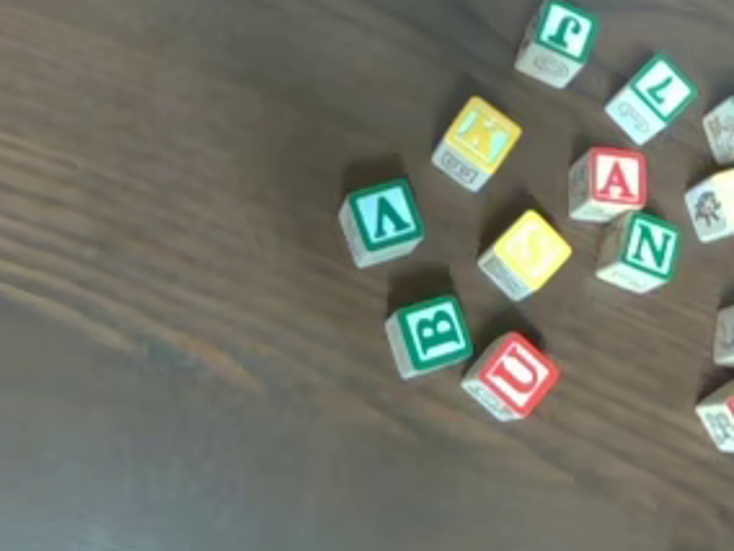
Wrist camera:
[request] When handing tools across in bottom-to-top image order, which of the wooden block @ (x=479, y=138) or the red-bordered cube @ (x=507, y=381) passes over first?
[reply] the red-bordered cube
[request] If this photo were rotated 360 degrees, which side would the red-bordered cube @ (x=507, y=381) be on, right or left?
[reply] right
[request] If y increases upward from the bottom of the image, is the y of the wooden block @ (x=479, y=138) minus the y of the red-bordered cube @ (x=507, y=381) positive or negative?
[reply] positive
